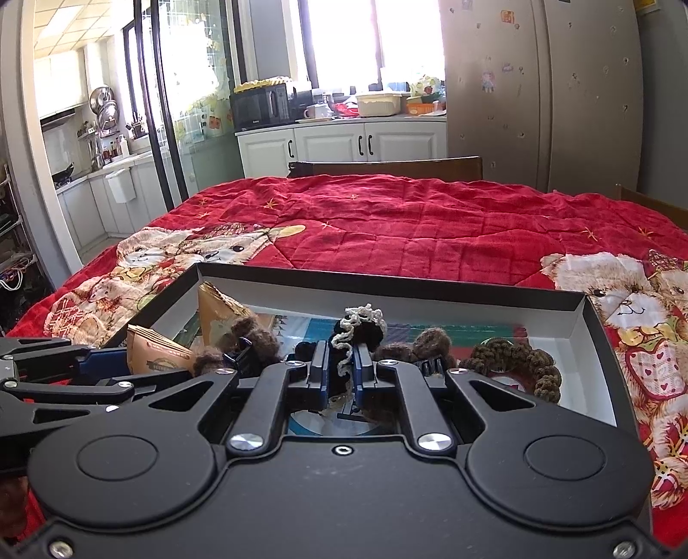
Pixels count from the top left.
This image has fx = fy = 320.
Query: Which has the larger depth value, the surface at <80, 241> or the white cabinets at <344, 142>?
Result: surface at <80, 241>
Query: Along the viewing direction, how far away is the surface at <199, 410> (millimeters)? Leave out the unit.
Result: 63
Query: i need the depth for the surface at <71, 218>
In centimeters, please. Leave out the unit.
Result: 249.2
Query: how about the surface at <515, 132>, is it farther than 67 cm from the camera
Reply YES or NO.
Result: YES
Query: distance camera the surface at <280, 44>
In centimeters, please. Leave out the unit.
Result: 187.4
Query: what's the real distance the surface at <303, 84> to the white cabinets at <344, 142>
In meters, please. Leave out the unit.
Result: 0.599
